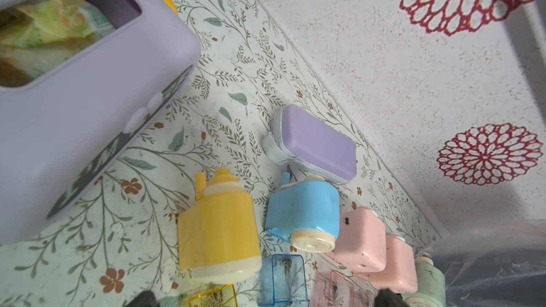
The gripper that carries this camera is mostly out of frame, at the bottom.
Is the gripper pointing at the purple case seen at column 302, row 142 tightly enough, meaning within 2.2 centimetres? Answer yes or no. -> no
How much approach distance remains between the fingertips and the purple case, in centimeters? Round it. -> 23 centimetres
